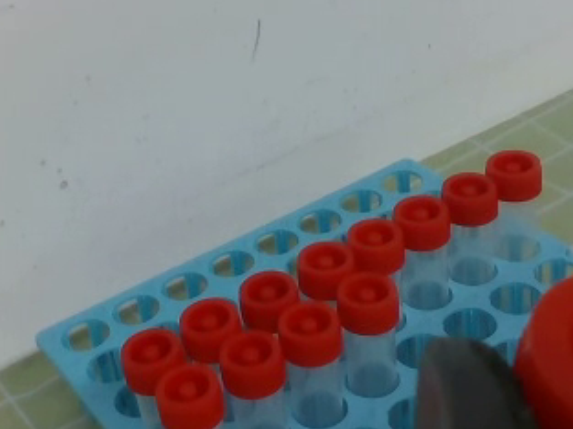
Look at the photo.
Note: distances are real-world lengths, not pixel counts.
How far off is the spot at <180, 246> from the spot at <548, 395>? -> 63.1 cm
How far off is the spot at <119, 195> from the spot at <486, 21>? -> 28.9 cm
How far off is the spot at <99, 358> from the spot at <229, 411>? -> 13.3 cm
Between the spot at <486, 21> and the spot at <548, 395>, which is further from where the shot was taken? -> The spot at <486, 21>
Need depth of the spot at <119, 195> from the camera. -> 68.5 cm
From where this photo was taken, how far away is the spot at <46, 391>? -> 71.7 cm
